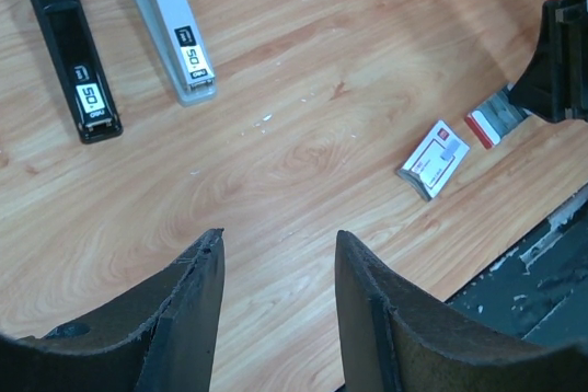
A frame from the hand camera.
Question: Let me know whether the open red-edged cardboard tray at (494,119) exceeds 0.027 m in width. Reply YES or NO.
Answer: YES

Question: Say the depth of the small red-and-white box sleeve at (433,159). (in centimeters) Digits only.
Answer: 42.2

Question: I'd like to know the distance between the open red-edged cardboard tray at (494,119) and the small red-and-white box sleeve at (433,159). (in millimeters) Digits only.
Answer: 94

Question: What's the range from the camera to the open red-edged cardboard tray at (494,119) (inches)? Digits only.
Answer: 18.2

